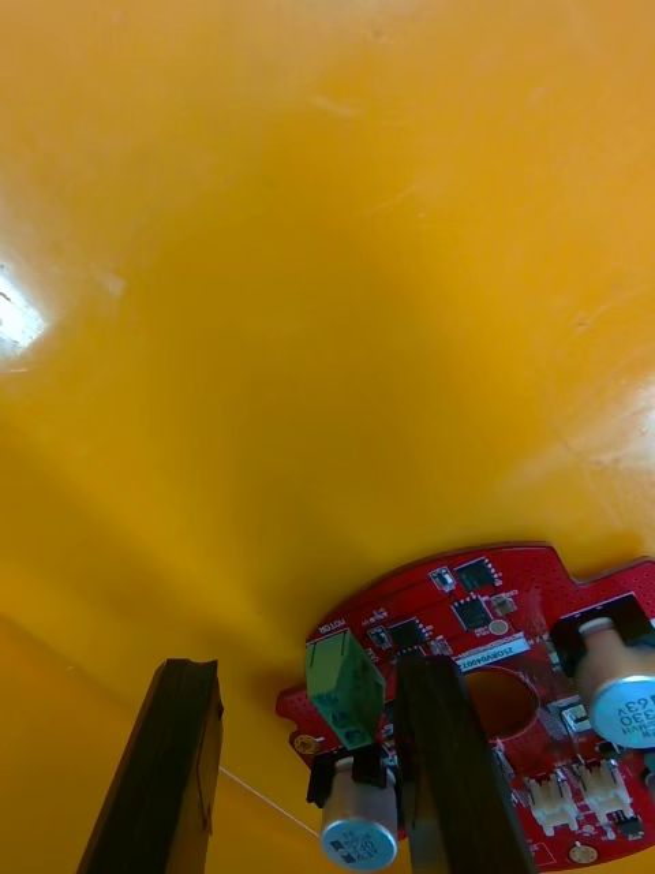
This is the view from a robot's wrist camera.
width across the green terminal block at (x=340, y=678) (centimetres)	2.0
